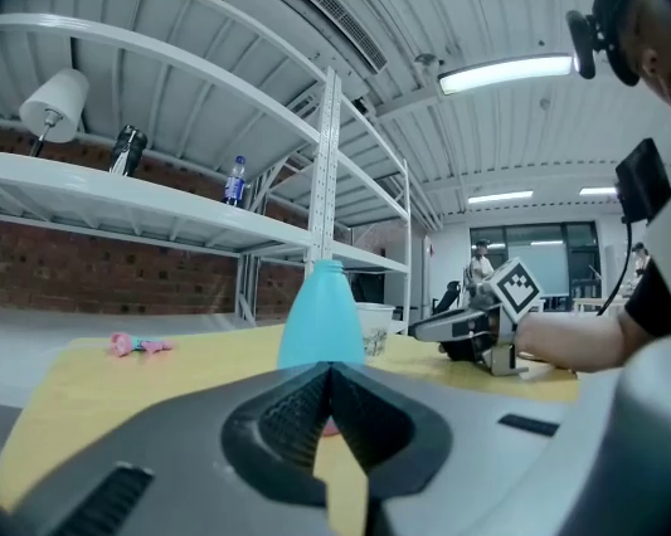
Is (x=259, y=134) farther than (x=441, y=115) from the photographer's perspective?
No

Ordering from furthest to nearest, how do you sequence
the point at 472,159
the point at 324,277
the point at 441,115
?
the point at 472,159
the point at 441,115
the point at 324,277

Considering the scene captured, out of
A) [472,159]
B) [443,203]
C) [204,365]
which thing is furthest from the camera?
[443,203]

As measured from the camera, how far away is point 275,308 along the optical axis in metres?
1.26

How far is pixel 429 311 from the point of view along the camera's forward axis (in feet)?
7.84

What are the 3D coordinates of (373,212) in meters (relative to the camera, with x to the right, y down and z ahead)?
(0.286, -0.425, 1.393)

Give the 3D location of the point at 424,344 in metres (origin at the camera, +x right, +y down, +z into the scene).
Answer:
(0.194, 0.165, 0.375)

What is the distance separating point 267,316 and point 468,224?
5.12 meters

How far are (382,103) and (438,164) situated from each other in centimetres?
149.1

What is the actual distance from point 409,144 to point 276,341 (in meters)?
2.97

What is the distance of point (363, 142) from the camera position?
3.853 feet

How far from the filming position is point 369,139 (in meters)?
1.12

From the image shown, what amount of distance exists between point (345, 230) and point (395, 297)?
1.07 meters

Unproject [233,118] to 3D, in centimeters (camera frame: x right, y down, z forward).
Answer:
(-38.1, -56.3, 55.3)

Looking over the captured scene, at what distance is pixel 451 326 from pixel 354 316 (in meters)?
0.15

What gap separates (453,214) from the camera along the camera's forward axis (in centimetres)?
442.9

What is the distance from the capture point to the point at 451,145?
216.5cm

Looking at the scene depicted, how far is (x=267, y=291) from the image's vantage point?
1.21 m

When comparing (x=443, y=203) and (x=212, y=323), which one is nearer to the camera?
(x=212, y=323)

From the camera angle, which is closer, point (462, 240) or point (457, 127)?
point (457, 127)

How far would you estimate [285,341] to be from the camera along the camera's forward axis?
0.15 metres

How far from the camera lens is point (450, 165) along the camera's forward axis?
8.586 feet

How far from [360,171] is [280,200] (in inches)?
23.89
